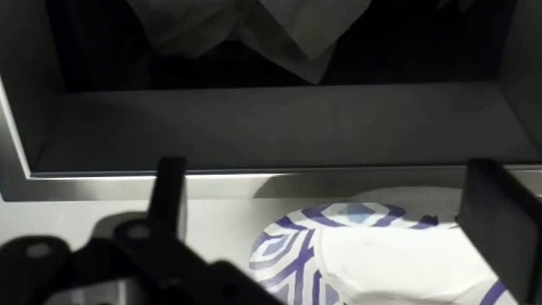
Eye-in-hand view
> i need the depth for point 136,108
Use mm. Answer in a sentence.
In camera coordinates, point 136,108 has a depth of 321 millimetres.
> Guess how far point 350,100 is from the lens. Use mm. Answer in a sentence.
Looking through the camera, point 350,100 is about 326 millimetres away.
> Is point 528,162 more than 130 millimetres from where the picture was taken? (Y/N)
Y
